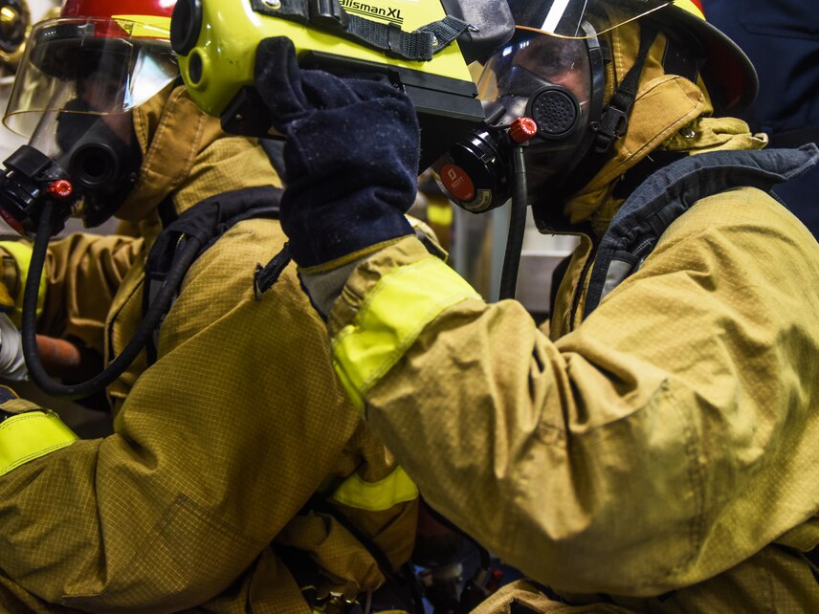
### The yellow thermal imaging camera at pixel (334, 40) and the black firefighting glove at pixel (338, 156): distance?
about 11.5 centimetres

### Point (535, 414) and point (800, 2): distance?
about 78.8 centimetres

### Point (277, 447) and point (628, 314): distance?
about 33.6 centimetres

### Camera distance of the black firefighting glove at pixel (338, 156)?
about 72.0 centimetres

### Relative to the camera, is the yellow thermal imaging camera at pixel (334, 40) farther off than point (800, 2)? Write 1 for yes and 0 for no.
0

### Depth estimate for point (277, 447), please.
about 90.6 centimetres

